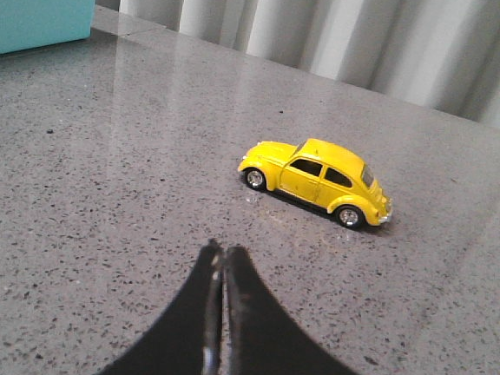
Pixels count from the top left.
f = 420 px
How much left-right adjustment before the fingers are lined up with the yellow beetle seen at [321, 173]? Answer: For the yellow beetle seen at [321, 173]: 6.6 centimeters to the right.
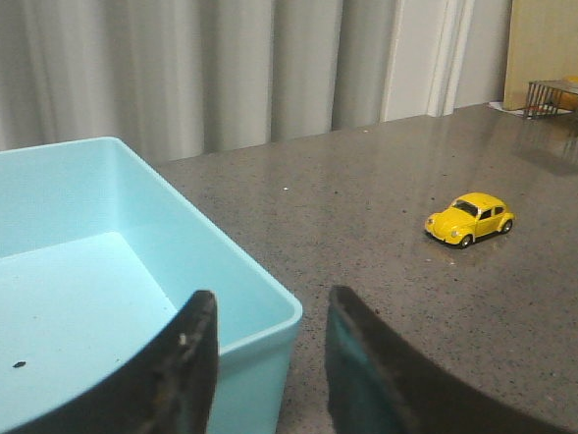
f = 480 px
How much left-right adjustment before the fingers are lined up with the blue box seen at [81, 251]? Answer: For the blue box seen at [81, 251]: 17.2 centimeters to the left.
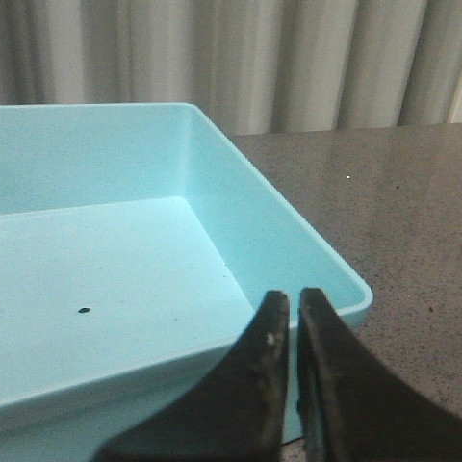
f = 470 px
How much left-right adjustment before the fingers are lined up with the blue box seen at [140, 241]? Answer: For the blue box seen at [140, 241]: 13.0 centimeters to the left.
